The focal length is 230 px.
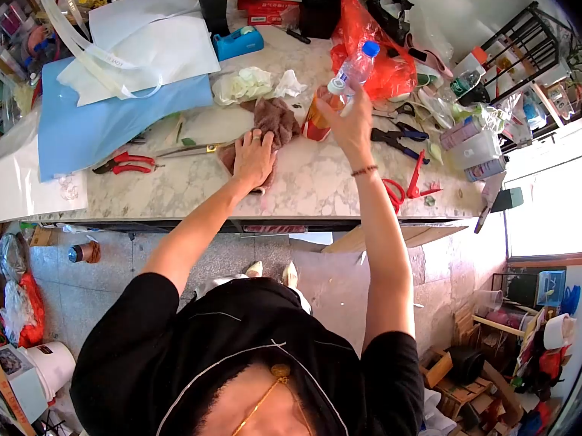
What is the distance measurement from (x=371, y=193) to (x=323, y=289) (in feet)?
3.754

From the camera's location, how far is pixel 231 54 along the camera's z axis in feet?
1.692

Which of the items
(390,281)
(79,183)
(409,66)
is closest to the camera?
(390,281)

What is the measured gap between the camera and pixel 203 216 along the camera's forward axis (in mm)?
393

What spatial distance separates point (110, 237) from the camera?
1.163m

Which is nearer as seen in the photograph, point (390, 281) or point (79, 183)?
point (390, 281)

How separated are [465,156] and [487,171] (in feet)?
0.335

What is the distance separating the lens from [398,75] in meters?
0.540

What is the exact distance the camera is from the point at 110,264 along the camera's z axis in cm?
115.2

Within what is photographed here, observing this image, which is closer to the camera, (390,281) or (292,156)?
(390,281)

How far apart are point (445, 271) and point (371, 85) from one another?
5.428 feet

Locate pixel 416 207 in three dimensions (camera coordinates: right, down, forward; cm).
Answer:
(33.4, -3.1, 55.3)

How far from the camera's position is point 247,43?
0.505 m

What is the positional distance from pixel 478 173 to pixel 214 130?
78.5 cm

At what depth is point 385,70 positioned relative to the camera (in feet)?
1.777

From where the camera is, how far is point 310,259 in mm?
1419

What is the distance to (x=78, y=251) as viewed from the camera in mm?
981

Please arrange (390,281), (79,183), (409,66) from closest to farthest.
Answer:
(390,281)
(79,183)
(409,66)

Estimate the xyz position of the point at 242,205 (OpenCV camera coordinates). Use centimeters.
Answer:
(-10.4, -2.8, 49.1)

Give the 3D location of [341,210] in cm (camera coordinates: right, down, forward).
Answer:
(11.4, -1.8, 52.1)

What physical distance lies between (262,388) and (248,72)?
61.4 centimetres

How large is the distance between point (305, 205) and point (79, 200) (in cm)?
57.4
